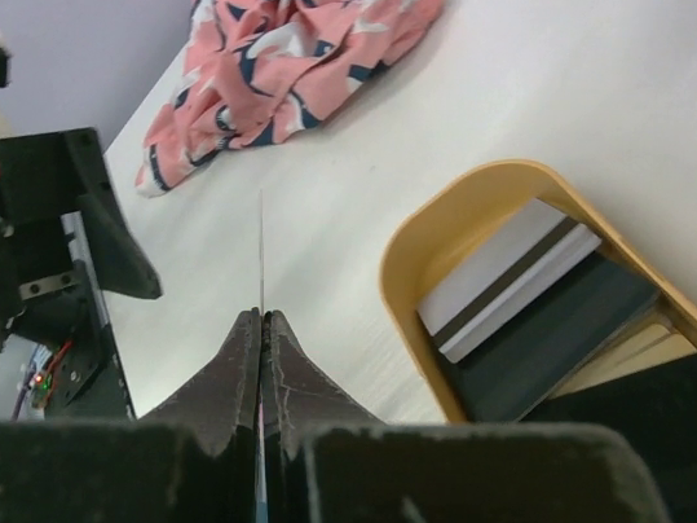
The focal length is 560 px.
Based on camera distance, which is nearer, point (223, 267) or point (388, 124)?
point (388, 124)

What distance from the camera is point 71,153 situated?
1.011 ft

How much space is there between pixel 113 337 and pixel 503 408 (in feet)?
1.346

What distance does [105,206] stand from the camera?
30.4 cm

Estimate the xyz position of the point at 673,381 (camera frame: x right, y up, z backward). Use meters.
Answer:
(0.119, -0.044, -0.226)

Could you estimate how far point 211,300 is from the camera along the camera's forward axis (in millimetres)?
458

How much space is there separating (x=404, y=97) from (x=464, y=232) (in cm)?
14.7

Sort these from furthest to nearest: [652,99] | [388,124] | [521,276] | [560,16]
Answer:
1. [388,124]
2. [560,16]
3. [652,99]
4. [521,276]

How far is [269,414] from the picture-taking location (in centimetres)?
8.0

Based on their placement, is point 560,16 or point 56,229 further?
point 560,16

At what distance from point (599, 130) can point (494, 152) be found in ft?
0.186

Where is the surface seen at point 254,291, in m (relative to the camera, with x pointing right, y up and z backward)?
(-0.074, -0.023, -0.429)

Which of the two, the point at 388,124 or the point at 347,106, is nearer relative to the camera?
the point at 388,124

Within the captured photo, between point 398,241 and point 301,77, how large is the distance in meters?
0.185

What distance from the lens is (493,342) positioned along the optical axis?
0.268 meters

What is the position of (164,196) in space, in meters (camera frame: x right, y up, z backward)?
(-0.201, 0.071, -0.588)

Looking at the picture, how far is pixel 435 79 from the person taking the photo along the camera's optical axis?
411 mm

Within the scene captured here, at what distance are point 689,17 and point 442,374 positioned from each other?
0.226 m

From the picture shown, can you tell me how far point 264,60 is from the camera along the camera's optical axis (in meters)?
0.454

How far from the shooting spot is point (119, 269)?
0.984ft

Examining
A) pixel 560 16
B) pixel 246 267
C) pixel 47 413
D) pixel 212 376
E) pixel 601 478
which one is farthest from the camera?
pixel 47 413

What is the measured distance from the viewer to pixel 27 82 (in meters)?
0.693

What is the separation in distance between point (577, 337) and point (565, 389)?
0.87 inches
